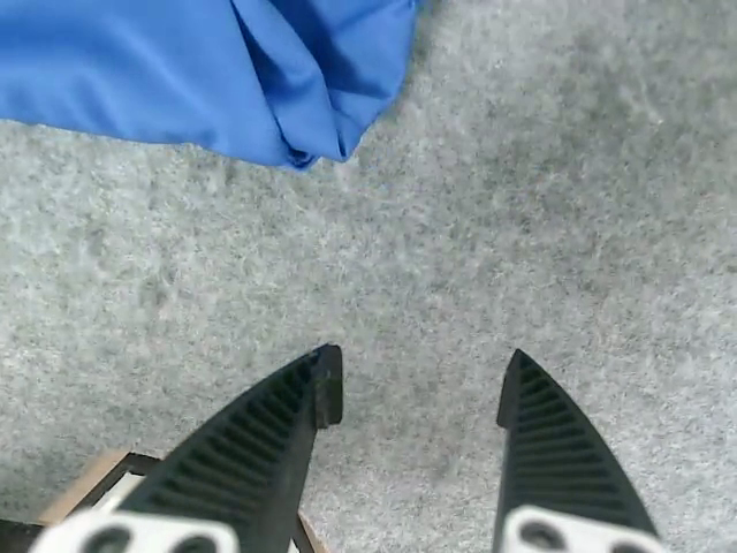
<question>At what distance from the camera does point (124,194) appear? [centimeters] A rough figure will do.</question>
<answer>around 18 cm</answer>
<question>how far past point (547,427) is point (614,317), depth-wise
[centimeters] A rough figure will do.</question>
<answer>around 10 cm</answer>
<question>In this picture, how far from the camera is point (705,345)? [centimeters] A rough figure will do.</question>
<answer>around 21 cm</answer>
<question>Please report the distance between the lens and point (499,300). [centimeters] A rough figure will do.</question>
<answer>around 20 cm</answer>
<question>Camera-to-point (168,286) range? [centimeters] A rough figure will do.</question>
<answer>around 20 cm</answer>
<question>I'd like to know the distance between point (614,317) and point (556,103). [centimeters] A rough figure will do.</question>
<answer>around 9 cm</answer>
